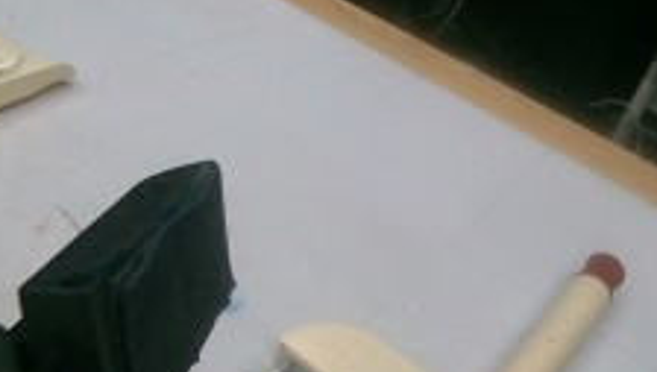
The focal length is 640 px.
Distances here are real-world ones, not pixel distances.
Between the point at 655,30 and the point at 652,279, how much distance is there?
1429mm

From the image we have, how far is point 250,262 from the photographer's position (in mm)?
308

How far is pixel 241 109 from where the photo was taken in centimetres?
40.9

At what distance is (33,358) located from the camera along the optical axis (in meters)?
0.072

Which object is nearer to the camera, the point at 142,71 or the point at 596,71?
the point at 142,71

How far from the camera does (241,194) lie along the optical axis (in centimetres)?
34.5

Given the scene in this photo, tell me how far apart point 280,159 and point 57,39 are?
0.176m

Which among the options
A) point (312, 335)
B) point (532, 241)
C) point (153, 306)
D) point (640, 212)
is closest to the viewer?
point (153, 306)

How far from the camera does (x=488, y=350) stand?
29.1 cm

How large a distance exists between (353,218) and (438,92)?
17.6cm

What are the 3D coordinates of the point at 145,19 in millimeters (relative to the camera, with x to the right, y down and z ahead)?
(-130, -121, 479)

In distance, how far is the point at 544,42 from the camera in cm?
186.0

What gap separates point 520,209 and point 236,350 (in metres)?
0.201

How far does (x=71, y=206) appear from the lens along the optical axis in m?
0.317

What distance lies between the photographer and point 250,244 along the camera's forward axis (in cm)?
31.8

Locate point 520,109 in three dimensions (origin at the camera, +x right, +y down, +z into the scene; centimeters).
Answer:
(16.3, -6.5, 52.3)

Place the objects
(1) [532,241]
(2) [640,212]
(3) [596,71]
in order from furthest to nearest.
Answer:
(3) [596,71], (2) [640,212], (1) [532,241]

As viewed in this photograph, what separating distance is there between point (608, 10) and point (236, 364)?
1.687m

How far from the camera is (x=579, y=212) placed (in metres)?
0.391

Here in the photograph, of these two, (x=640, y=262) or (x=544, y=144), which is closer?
(x=640, y=262)

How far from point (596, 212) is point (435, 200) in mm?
112

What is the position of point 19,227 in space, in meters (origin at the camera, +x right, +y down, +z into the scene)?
(-0.135, 0.018, 0.301)

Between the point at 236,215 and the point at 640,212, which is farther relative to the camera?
the point at 640,212
